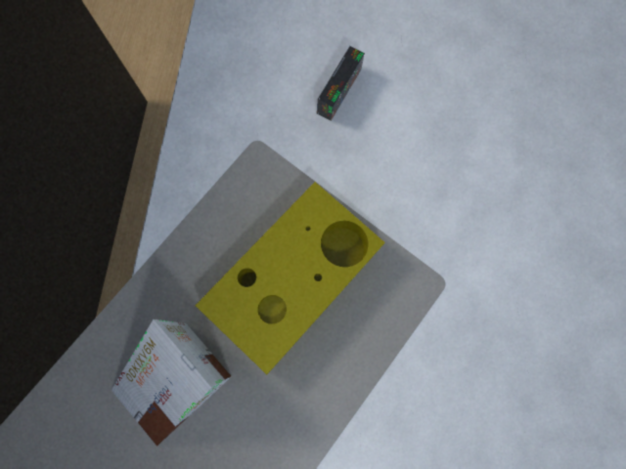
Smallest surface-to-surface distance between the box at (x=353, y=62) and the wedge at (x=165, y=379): 29.1 centimeters
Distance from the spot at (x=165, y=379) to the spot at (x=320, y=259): 18.8 centimeters
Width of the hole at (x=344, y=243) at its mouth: 5.1 centimeters
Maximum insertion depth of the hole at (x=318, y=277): 1.0 centimeters
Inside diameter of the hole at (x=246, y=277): 2.0 centimeters
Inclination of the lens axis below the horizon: 77 deg
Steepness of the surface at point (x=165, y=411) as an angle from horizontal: 48 deg
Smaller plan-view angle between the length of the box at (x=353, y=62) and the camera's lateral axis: 61 deg
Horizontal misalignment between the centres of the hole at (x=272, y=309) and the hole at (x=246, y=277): 4.2 centimeters
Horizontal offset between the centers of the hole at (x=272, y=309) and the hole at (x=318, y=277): 5.7 centimeters
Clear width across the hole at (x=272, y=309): 3.0 centimeters
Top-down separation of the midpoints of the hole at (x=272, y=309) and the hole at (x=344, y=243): 10.2 centimeters
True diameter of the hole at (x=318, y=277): 0.9 centimeters
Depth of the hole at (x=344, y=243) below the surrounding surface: 3.4 centimeters
